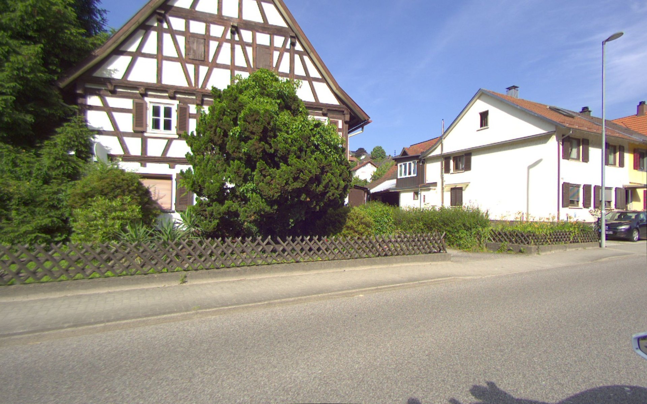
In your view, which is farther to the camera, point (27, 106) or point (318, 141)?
point (27, 106)

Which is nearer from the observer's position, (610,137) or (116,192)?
(116,192)

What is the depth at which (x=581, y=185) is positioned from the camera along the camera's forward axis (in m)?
19.2

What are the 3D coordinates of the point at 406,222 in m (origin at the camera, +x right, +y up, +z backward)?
(4.01, -0.87, -16.58)

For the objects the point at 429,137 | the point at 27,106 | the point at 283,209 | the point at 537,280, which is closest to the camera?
the point at 537,280

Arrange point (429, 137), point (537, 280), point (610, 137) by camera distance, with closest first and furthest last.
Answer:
point (537, 280)
point (610, 137)
point (429, 137)

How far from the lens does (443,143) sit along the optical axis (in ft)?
82.3

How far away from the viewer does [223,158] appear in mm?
8247

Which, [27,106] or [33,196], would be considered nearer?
[33,196]

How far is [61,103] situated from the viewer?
10119 millimetres

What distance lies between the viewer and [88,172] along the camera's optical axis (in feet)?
29.3

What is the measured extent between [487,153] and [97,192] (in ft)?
69.5

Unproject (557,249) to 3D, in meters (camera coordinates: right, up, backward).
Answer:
(7.99, -1.49, -11.44)

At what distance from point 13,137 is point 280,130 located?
8.19 meters

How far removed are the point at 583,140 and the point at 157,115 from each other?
22.5 meters

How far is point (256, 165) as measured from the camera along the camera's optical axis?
6873 millimetres

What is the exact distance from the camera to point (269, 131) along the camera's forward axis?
23.5 ft

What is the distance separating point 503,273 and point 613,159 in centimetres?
2008

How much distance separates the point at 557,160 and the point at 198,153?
750 inches

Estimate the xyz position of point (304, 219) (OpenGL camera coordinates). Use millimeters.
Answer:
(-614, -394, -9278)

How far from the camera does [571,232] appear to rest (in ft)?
40.9

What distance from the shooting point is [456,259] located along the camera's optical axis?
9151 mm

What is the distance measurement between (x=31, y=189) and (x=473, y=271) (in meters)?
11.4
